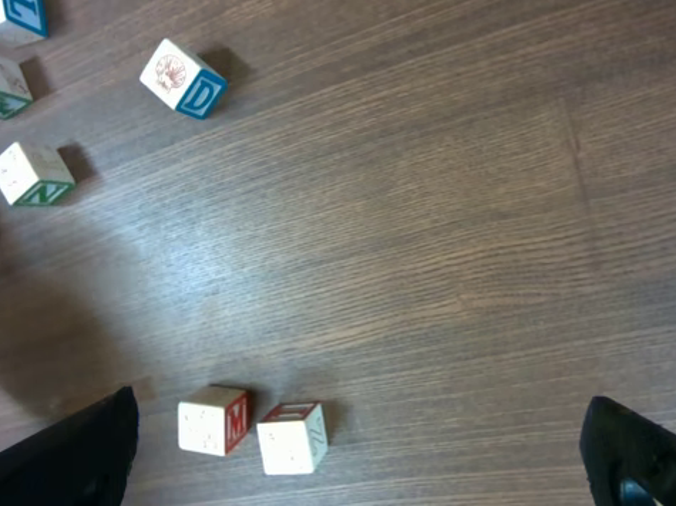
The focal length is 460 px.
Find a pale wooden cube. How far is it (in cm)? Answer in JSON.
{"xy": [182, 80], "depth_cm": 26.2}
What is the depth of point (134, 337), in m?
0.313
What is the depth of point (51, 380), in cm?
33.2
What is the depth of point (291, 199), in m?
0.282
